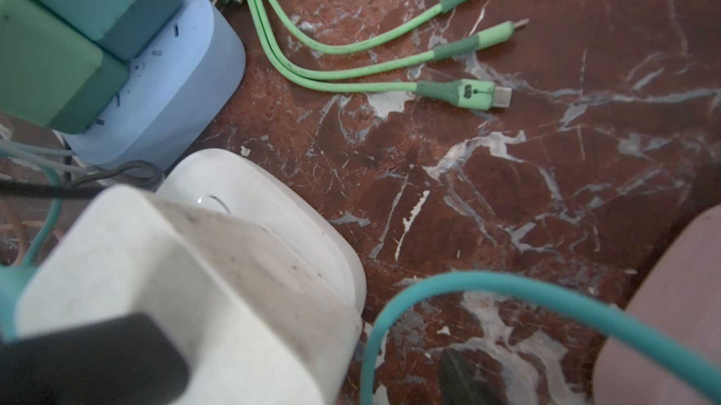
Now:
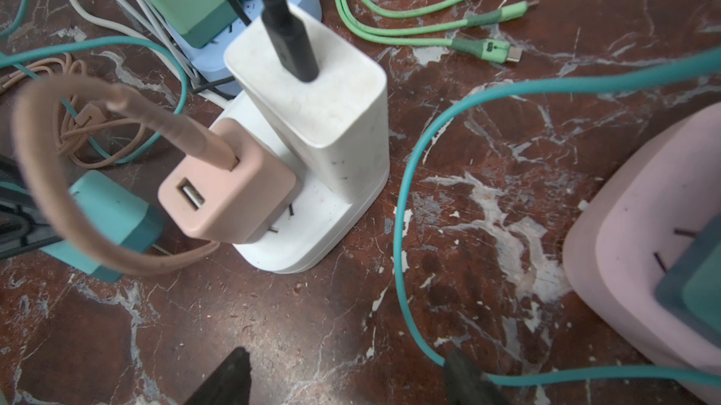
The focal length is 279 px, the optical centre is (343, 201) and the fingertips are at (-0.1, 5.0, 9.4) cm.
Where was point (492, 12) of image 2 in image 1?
[467, 39]
